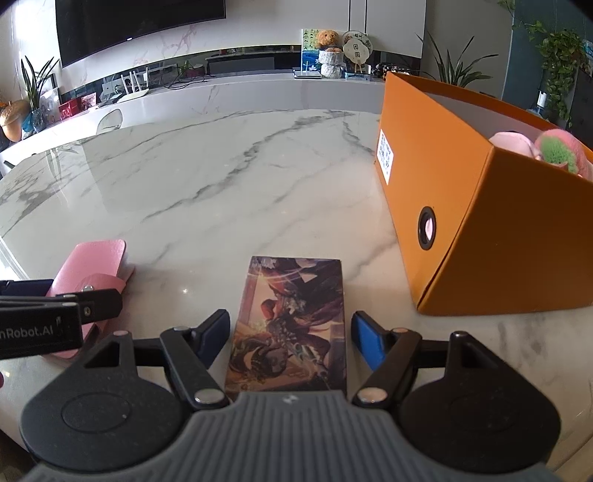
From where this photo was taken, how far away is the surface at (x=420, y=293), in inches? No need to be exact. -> 6 in
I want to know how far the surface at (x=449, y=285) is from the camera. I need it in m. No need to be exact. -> 0.14 m
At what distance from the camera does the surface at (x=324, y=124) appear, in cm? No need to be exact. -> 41 cm
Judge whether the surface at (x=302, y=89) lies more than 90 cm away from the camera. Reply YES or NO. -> YES
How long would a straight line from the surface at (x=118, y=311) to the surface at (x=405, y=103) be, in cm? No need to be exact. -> 25 cm
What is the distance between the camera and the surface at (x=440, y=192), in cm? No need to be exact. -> 14 cm
